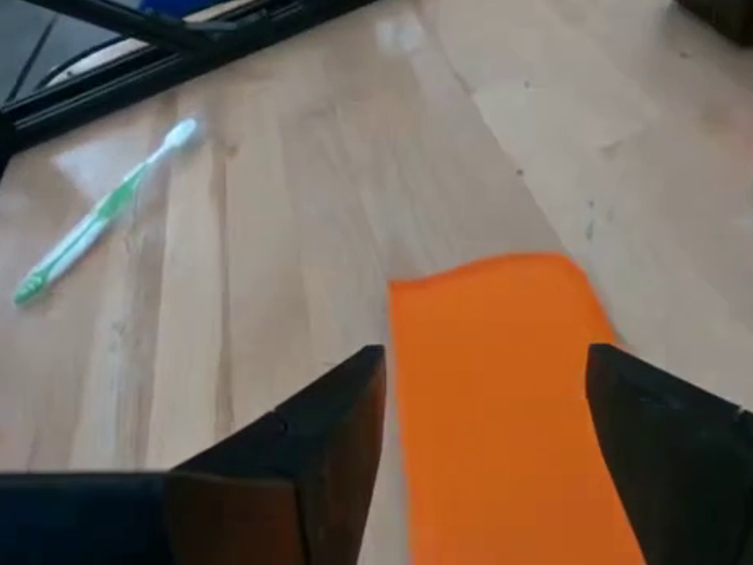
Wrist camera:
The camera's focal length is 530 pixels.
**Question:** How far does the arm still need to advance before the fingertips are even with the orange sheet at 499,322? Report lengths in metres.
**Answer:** 0.129 m or so.

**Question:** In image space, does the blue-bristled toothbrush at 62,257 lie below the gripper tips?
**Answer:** No.

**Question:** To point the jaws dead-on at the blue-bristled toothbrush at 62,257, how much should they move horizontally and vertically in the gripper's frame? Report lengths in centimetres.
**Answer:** Move 27.7 cm to the left and 6.3 cm down.

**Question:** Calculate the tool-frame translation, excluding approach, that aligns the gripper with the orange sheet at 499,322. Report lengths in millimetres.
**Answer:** To center the orange sheet at 499,322 on the tool axis, the gripper moves 20 mm to the right and 52 mm down.

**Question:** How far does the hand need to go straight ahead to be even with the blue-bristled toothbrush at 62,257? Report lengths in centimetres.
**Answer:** 25.6 cm along the approach axis.

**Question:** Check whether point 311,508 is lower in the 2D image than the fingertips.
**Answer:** Yes.

